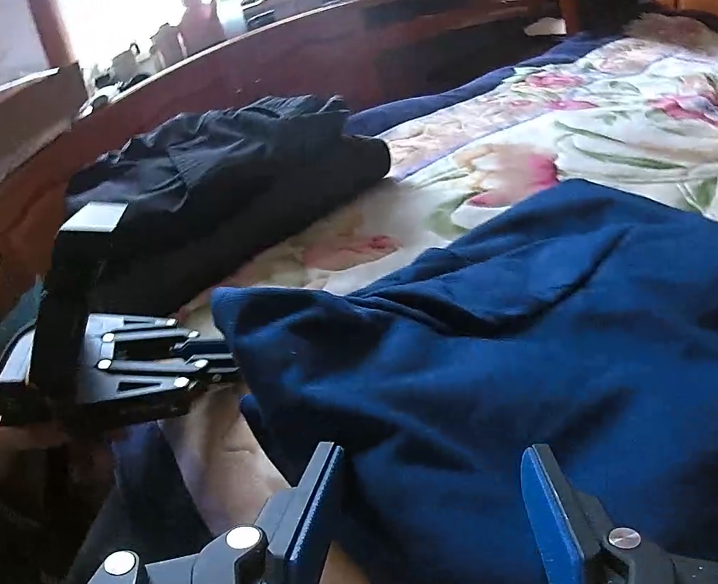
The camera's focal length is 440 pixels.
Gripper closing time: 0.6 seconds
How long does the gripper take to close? 0.6 seconds
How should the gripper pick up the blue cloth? Pinch a raised fold or edge of the cloth gently and lift it slowly so it doesn't slip or snag.
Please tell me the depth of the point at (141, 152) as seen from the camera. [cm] It's about 46.2 cm away.
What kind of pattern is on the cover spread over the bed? It has a floral pattern with pink flowers and green leaves on a pale background.
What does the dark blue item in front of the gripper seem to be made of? Soft woven or knitted fabric
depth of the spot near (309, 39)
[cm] The spot near (309, 39) sits about 110.7 cm away.
